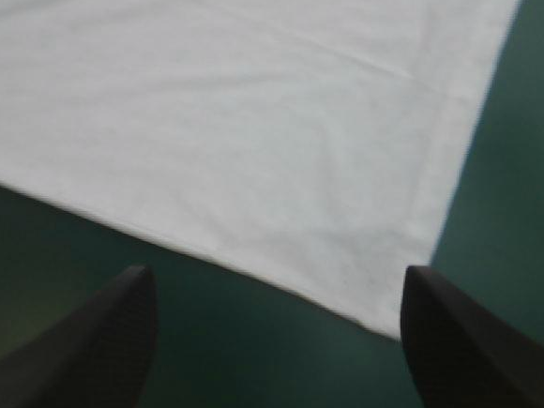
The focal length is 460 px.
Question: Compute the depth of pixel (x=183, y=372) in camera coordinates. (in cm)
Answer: 26.4

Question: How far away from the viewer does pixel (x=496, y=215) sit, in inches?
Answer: 11.6

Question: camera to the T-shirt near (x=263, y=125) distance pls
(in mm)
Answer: 288

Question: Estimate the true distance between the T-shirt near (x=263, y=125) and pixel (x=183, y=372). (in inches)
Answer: 5.9

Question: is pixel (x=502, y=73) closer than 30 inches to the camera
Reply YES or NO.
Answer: YES

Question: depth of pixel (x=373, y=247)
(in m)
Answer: 0.282

